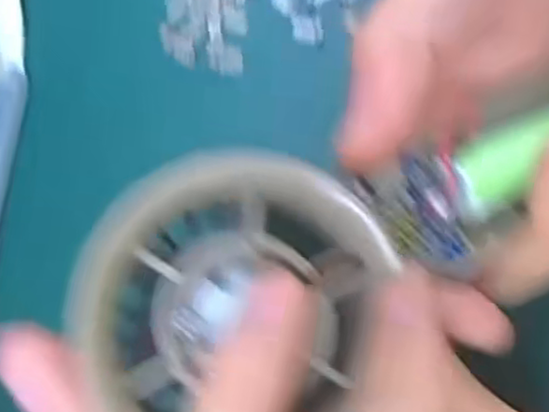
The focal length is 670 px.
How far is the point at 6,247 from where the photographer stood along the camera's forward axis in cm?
23.6

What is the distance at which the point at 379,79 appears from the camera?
142 mm

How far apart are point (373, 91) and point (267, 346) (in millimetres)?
63

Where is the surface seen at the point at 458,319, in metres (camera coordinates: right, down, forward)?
(0.041, 0.025, 0.143)

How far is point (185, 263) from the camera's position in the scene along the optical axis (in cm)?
12.1

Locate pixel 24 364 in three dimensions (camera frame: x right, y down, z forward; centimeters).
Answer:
(-4.1, 2.6, 11.3)

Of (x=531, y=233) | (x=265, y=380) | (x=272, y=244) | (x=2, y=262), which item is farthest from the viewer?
(x=2, y=262)

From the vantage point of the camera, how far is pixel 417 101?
14.4 cm

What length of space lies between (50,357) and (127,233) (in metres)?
0.02

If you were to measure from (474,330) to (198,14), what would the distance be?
162 mm

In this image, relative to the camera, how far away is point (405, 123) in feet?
0.47

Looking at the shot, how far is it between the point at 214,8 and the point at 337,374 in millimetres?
166

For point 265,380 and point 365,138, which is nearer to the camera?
point 265,380

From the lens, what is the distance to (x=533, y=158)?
155 mm

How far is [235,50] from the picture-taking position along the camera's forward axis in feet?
0.81

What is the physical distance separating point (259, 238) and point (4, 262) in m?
0.14

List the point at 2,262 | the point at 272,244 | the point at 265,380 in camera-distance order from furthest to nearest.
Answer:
the point at 2,262 → the point at 272,244 → the point at 265,380

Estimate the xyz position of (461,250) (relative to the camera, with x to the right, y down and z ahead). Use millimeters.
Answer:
(45, 11, 156)

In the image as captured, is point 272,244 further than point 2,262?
No

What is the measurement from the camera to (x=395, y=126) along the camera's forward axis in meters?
0.14

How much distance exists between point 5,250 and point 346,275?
150mm

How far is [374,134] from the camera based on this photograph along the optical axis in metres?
0.14
